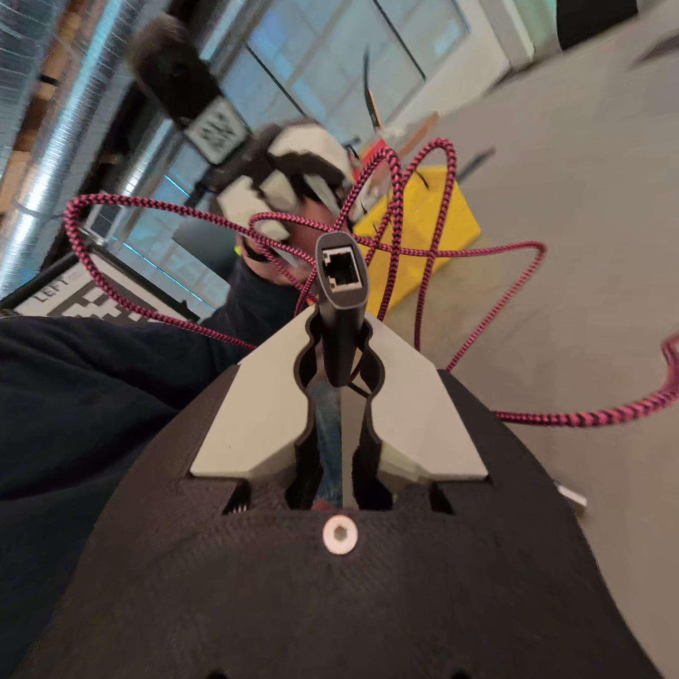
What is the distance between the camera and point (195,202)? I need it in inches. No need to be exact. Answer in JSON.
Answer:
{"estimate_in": 138}
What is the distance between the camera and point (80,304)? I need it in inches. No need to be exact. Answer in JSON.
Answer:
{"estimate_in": 26}
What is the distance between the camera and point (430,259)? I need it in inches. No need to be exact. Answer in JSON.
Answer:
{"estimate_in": 7}
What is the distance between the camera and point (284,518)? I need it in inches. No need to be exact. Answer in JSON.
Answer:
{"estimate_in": 2}
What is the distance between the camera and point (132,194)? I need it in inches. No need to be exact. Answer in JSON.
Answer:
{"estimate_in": 162}
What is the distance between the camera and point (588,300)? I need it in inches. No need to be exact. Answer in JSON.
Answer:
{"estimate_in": 9}
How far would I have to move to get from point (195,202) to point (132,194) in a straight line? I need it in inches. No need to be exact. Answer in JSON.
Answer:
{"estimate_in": 57}
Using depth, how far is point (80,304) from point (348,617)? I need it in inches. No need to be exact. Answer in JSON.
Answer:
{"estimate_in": 35}
